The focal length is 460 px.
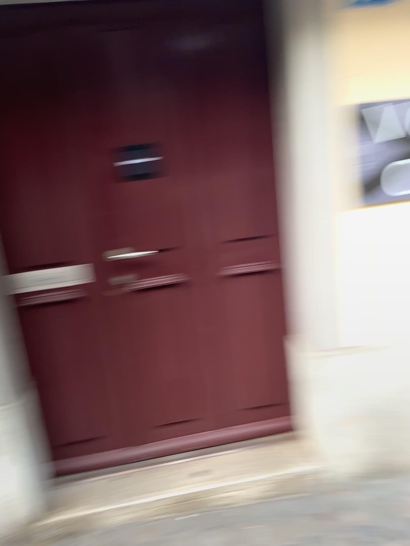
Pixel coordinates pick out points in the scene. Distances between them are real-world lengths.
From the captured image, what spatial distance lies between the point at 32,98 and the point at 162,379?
1.28 m

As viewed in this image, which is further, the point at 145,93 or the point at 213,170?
the point at 213,170

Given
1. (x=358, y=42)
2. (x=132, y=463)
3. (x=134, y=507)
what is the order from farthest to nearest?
(x=132, y=463) > (x=134, y=507) > (x=358, y=42)

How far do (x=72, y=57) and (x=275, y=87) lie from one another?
30.7 inches

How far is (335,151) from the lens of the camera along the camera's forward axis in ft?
5.80

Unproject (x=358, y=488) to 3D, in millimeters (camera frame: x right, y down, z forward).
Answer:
(673, 956, 2006)

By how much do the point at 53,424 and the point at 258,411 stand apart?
94 cm

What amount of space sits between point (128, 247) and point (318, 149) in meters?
0.86

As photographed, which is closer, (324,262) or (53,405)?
(324,262)

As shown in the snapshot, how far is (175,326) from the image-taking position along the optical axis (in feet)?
6.63

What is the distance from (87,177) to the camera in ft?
5.98

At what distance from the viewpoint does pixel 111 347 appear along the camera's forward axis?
1.99m

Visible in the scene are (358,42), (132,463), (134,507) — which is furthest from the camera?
(132,463)

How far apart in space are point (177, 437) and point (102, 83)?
157cm

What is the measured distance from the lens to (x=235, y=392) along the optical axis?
2146 mm

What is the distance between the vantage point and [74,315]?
193 centimetres

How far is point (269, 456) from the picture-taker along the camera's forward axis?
2.02 m

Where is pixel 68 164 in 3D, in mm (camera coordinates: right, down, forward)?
(-542, -423, 1798)

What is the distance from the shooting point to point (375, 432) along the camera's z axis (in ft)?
6.61

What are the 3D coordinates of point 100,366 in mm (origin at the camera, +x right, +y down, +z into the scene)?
(-462, 419, 1996)

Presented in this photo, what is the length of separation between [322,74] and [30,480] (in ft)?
6.48

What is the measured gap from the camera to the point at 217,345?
2076mm

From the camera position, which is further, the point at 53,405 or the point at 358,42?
the point at 53,405
